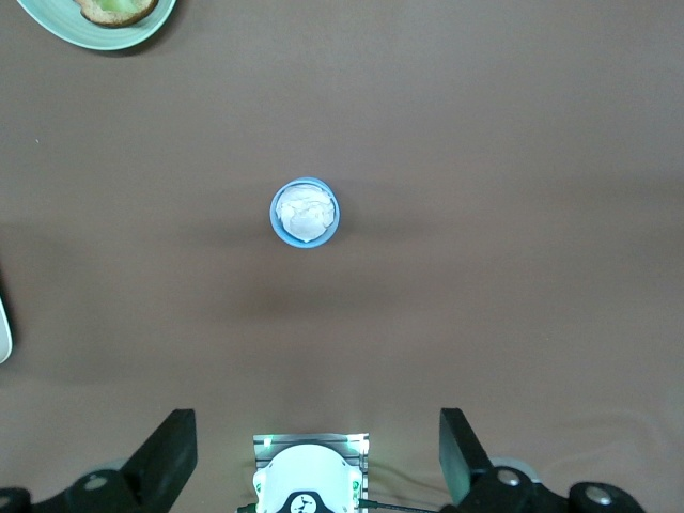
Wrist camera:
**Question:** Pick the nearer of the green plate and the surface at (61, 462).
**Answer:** green plate

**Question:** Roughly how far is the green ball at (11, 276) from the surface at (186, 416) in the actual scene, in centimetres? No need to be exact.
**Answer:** no green ball in view

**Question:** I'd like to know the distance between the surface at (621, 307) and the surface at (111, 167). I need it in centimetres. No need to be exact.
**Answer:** 77

